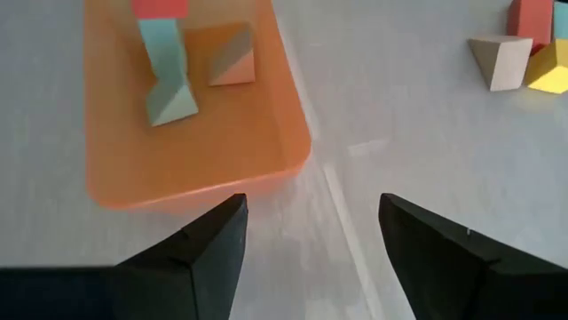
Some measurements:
Question: Is it true that the light-blue block @ (166, 64) is anywhere but the left half of the image?
1. no
2. yes
Answer: 1.

Question: In the camera's view, which direction should the gripper travel to get farther from the tan-and-orange block @ (232, 55), left or right?
1. left
2. right
Answer: 2.

Question: If the gripper pulled the light-blue block @ (166, 64) sideways toward itself, which way would the light-blue block @ (166, 64) slide, left or right, from the camera's view?
1. right
2. left
Answer: 1.

